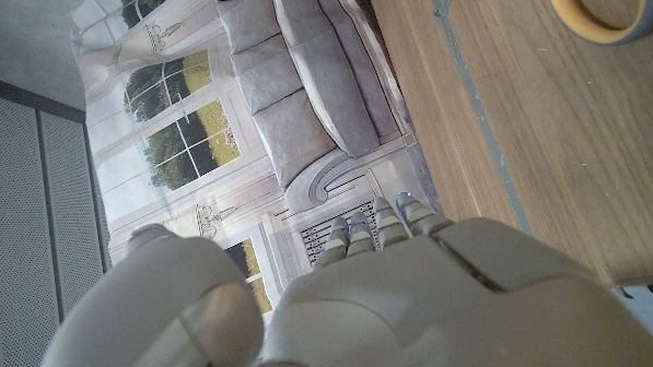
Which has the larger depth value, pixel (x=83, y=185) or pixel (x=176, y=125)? pixel (x=83, y=185)
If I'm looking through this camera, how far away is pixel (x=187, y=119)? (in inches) 25.9in
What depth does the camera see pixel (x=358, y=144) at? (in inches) 23.8in
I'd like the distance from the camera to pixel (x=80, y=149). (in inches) 52.5in
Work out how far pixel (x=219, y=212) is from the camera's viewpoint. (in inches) 25.3in
